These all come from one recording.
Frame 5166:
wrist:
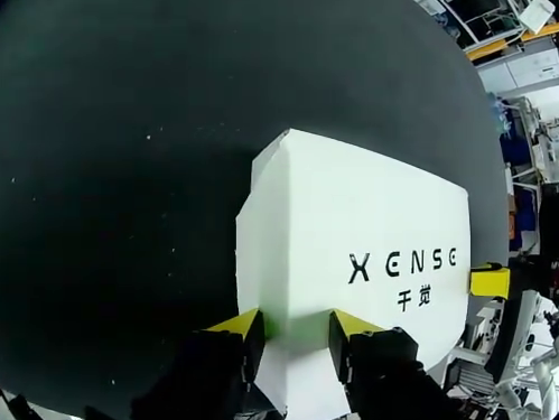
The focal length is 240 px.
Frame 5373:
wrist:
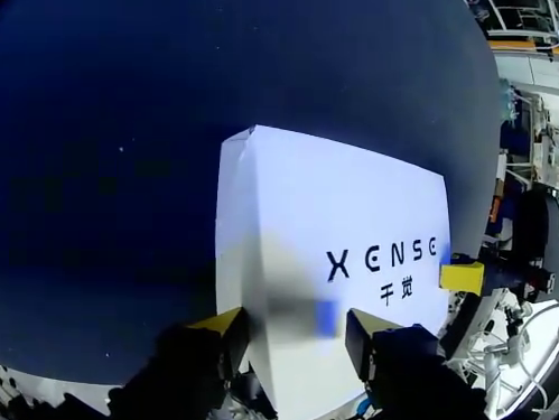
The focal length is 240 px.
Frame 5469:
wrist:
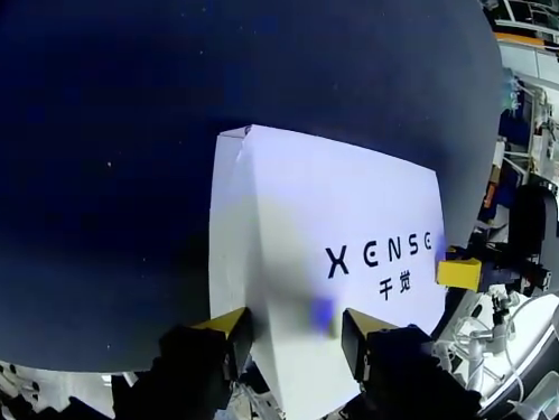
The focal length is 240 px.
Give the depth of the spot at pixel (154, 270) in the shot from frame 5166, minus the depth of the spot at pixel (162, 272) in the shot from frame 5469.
-3.3 centimetres
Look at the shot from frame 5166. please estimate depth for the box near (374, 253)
approximately 12.3 centimetres
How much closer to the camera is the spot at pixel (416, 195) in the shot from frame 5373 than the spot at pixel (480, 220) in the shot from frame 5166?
12.1 centimetres
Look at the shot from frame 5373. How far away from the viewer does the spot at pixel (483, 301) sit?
approximately 85.5 centimetres
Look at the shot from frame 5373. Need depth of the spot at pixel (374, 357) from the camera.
approximately 6.2 centimetres
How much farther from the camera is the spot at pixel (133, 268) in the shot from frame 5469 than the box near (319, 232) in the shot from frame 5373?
2.6 centimetres
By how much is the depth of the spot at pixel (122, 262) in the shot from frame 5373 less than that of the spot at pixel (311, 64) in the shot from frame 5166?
4.5 centimetres
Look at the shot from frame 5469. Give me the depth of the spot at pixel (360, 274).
approximately 10.9 centimetres
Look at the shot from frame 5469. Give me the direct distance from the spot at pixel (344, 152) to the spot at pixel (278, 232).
approximately 5.5 centimetres
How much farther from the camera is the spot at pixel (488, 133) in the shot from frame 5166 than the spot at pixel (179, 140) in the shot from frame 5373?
24.6 centimetres
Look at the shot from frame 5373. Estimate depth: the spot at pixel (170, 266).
approximately 13.3 centimetres
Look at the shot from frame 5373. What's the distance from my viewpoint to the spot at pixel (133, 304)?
approximately 12.4 centimetres
